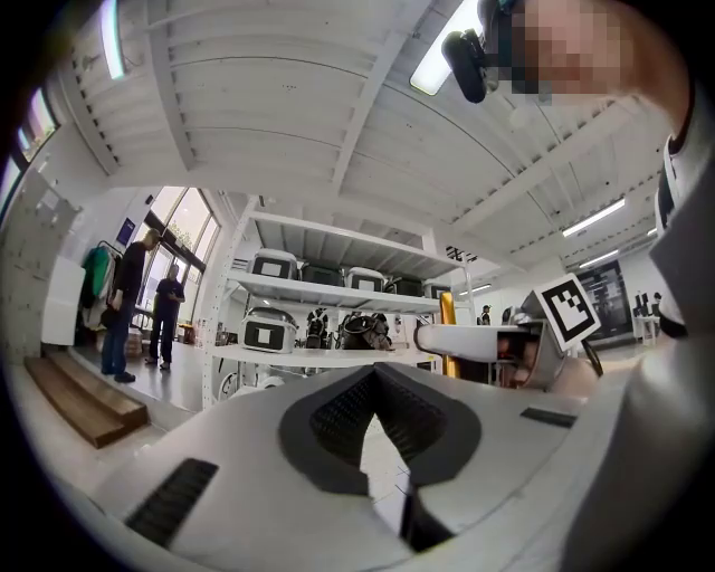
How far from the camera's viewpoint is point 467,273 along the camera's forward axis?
1520mm

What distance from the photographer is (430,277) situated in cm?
189.9

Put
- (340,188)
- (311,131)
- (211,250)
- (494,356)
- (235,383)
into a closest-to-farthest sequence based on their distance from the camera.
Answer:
(494,356) < (235,383) < (311,131) < (340,188) < (211,250)

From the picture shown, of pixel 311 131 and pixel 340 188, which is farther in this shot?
pixel 340 188

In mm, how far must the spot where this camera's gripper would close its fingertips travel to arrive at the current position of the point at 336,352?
1196

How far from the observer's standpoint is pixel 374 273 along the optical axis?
1293mm

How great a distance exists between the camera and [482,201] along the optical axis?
191.2cm

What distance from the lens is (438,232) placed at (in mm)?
2277

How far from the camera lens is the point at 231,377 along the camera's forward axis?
1.10 meters

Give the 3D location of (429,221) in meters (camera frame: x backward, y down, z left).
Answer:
(-2.288, -0.896, -0.948)

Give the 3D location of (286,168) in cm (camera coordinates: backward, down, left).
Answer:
(-156.7, -128.6, 87.0)

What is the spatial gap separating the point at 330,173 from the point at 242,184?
3.299 ft

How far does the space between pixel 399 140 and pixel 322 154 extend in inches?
30.59

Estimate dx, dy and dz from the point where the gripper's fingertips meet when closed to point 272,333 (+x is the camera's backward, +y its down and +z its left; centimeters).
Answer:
(-75.3, 23.3, 53.2)

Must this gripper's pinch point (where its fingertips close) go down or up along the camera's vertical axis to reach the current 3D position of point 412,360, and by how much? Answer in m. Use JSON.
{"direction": "down", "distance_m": 0.438}

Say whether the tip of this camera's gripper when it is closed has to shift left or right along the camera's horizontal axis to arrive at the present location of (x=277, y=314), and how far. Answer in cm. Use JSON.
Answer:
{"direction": "left", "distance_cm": 52.3}

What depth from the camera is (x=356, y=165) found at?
160.2 cm

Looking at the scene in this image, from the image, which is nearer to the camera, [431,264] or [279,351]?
[279,351]

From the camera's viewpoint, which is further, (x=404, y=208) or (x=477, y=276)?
(x=477, y=276)

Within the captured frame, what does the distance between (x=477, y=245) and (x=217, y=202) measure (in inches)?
246.83

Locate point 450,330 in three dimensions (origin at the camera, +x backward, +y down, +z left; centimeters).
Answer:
(-13.9, 4.2, -7.8)

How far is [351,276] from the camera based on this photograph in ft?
4.03

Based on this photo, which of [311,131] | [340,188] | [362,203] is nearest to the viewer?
[311,131]

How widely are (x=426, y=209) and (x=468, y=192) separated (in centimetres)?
61.8

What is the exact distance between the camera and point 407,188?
6.141 ft

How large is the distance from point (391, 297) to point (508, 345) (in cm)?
101.8

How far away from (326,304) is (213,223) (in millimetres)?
5353
